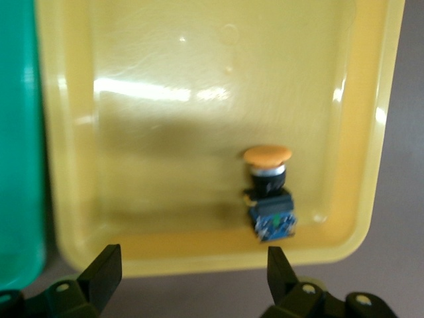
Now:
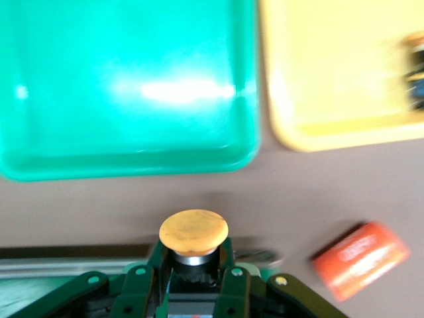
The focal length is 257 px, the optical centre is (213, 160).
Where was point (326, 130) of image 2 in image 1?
[135, 249]
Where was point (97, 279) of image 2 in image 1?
on the gripper
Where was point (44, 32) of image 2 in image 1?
out of view
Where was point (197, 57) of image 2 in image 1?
out of view
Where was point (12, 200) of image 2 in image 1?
out of view
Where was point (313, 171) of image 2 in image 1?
[128, 284]
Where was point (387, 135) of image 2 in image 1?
[202, 264]
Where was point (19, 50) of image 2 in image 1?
out of view
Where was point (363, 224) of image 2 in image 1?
out of view
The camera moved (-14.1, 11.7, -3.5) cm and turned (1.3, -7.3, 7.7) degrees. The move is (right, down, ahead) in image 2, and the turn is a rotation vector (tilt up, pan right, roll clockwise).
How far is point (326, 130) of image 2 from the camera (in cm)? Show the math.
Same point in image 1: (135, 249)
Lens distortion: small
Without the rotation = (135, 249) rotated by (-1.3, 7.3, -7.7) degrees = (182, 260)
Disparity in x = 182 - 326 = -144 px
Pixels from centre = 182 - 213 = -31 px
Depth = (focal length * move right - pixels from centre * move ahead) / disparity = (257 * (-14.1) - (-31) * (-3.5)) / (-144) = (-3623.7 - 108.5) / (-144) = -3732.2 / (-144) = 25.9 cm
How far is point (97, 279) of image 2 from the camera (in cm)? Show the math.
Same point in image 1: it moves with the camera, so can't triangulate
Depth ~ 11.0 cm
